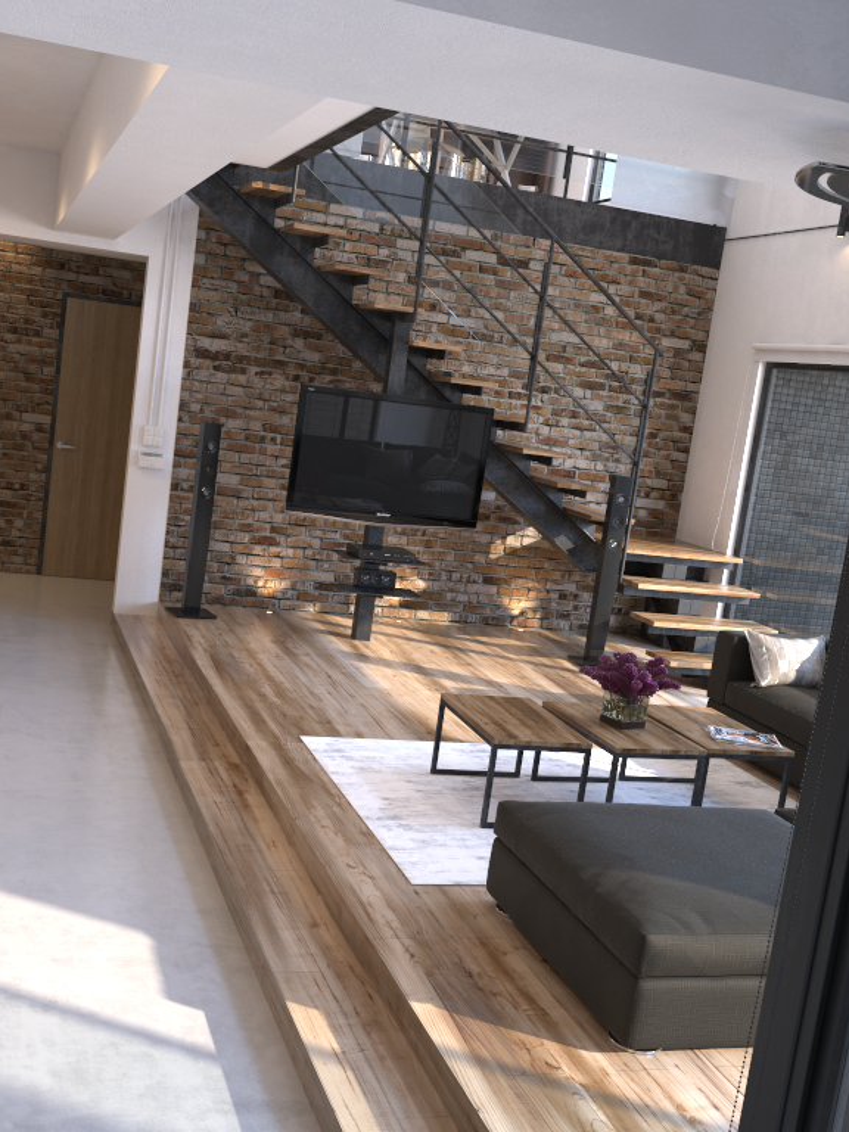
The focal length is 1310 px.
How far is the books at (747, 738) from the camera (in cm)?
532.7
